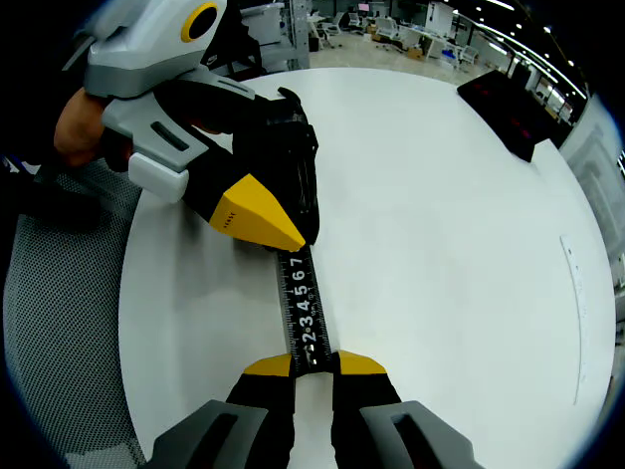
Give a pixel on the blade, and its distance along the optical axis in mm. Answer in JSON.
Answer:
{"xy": [300, 309], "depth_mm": 115}

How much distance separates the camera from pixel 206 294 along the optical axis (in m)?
0.143

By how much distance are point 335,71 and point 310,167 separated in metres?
0.358

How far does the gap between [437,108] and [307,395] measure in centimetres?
41.5

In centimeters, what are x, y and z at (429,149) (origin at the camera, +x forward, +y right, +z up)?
(20.7, 13.6, 10.2)

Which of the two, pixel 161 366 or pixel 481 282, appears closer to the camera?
pixel 161 366

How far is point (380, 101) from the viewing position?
25.9 cm

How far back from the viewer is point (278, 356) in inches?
3.56

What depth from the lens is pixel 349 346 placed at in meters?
0.123

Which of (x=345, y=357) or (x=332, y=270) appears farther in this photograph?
(x=332, y=270)

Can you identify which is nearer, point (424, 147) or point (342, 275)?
point (342, 275)

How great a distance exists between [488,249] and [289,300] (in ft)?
0.607

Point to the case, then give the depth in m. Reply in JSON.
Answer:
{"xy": [291, 169], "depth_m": 0.110}

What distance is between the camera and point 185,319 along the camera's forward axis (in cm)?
13.3

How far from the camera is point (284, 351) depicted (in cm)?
12.4

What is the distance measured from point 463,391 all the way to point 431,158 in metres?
0.232

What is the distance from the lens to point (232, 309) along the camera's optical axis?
0.137 m

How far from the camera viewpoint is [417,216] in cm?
16.5

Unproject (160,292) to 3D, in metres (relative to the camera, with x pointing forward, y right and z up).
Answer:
(0.144, -0.133, -0.048)
